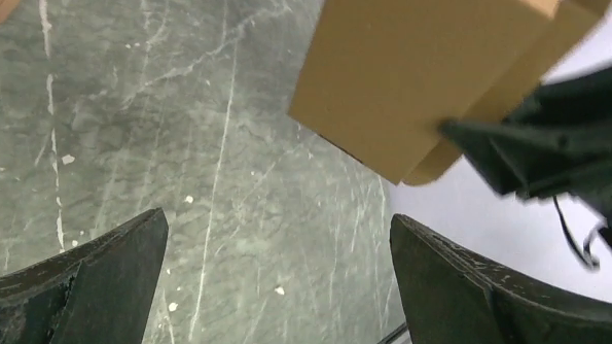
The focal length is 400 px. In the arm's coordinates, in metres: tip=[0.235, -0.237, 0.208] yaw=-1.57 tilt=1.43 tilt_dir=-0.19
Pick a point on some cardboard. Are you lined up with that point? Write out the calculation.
Cardboard: pixel (434, 24)
Where the gripper would land, going straight down: (44, 285)
Offset right in the picture ≈ 0.097 m
Offset up in the picture ≈ 0.155 m
Picture right, in the arm's axes = (cos(yaw), sin(yaw)) = (cos(-1.57), sin(-1.57)) = (0.001, -1.000)
Picture up, in the arm's axes = (-sin(yaw), cos(yaw)) = (1.000, 0.001)
Move = offset right × picture right + offset up × picture up = 0.097 × (0.001, -1.000) + 0.155 × (1.000, 0.001) = (0.155, -0.097) m
Target = tip + move = (0.235, -0.237) + (0.155, -0.097) = (0.390, -0.334) m
Distance to move = √(0.155² + (-0.097)²) = 0.183 m
Lined up (within 0.02 m)? 0.183 ≥ 0.02, so no
